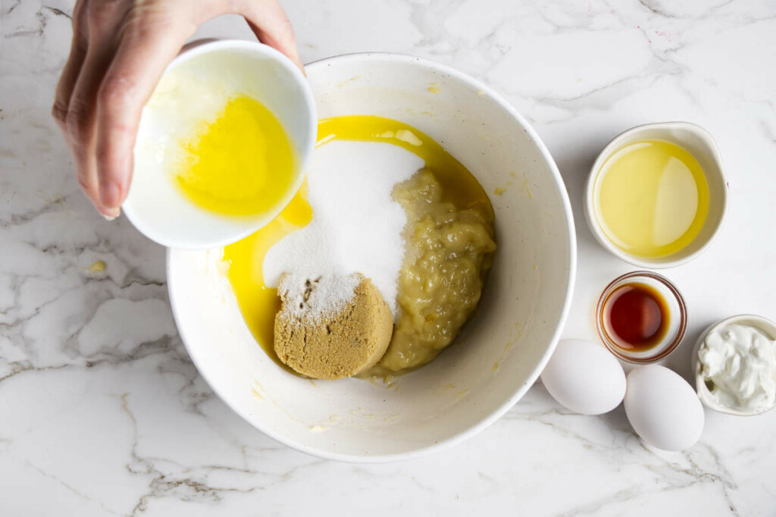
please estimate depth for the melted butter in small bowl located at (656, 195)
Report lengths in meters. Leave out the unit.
0.456
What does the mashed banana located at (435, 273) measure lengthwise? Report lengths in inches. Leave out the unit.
4.5
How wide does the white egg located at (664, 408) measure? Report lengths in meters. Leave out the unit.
0.042
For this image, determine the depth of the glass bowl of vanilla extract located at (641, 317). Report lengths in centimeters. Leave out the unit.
46.4
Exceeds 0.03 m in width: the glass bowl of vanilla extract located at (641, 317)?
Yes.
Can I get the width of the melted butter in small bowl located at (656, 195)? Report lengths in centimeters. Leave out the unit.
8.7
